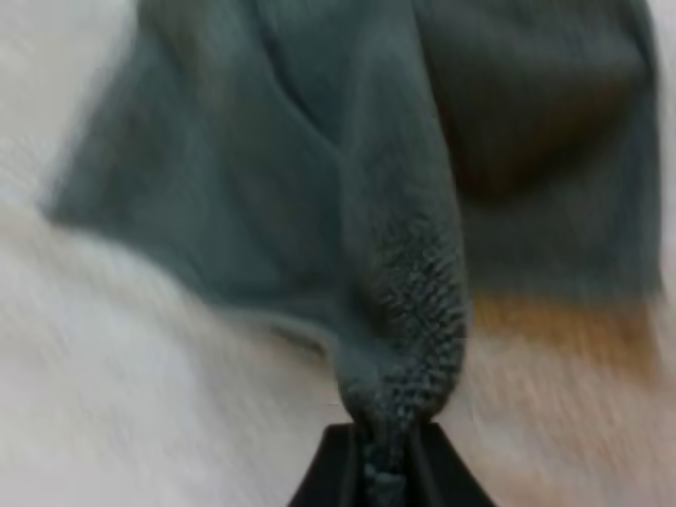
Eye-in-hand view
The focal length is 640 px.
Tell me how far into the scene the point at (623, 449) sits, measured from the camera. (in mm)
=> 282 mm, roughly.
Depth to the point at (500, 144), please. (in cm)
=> Maybe 25.8 cm.
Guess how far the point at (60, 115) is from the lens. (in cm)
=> Its depth is about 27.7 cm.
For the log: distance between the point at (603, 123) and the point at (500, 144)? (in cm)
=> It's about 4.3 cm.
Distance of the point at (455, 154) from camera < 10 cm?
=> No.
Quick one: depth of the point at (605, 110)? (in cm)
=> It's 25.9 cm away.
